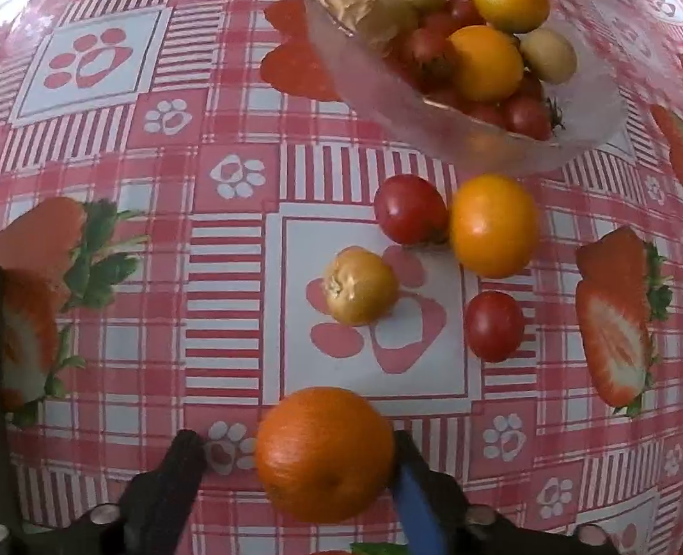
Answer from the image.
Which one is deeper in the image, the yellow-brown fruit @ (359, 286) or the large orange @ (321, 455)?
yellow-brown fruit
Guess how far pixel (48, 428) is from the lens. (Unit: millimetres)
106
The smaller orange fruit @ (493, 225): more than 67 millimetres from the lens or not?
yep
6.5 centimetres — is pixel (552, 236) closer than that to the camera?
nope
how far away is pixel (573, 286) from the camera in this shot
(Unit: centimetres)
15.2
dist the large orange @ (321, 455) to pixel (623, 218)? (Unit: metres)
0.189
